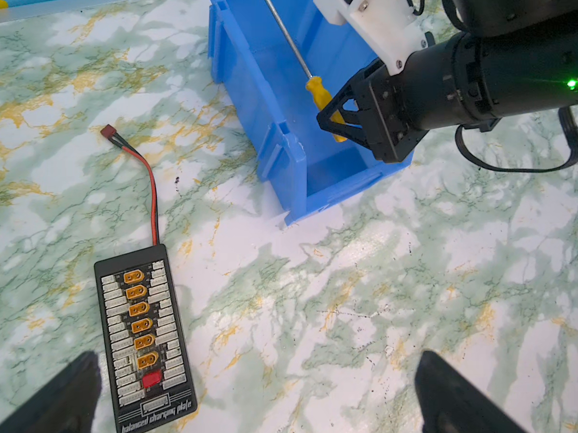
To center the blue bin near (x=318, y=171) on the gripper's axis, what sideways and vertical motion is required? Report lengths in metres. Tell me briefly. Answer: Move 0.088 metres to the right and 0.077 metres down.
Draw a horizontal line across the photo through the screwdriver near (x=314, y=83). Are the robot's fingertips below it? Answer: Yes.
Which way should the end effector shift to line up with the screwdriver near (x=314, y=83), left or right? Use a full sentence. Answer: Relative to my fingers, the screwdriver near (x=314, y=83) is on my right.
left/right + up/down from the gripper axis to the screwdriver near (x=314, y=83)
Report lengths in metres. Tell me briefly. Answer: You'd move 0.067 metres to the right and 0.029 metres up.
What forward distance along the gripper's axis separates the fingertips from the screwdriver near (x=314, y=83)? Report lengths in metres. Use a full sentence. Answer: The approach-axis offset between the TCP and the screwdriver near (x=314, y=83) is 0.269 metres.
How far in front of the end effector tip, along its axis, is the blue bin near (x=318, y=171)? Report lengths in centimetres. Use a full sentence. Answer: The fingertips would draw level with the blue bin near (x=318, y=171) after a forward move of 30.6 centimetres.
